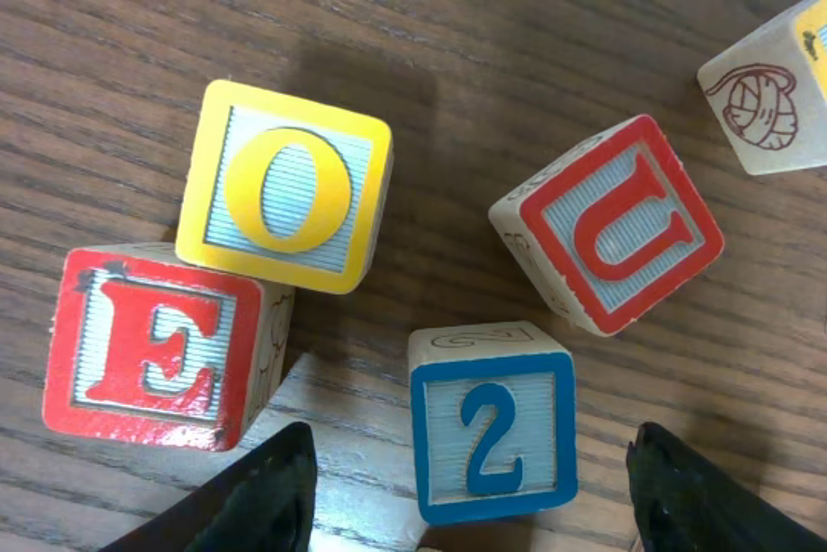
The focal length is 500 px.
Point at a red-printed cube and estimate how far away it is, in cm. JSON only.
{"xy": [607, 227], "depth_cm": 8.7}
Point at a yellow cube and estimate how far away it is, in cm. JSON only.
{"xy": [290, 166], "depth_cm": 7.9}
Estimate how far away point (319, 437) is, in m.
0.114
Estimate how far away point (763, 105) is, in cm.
10.5
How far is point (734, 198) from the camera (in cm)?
12.1
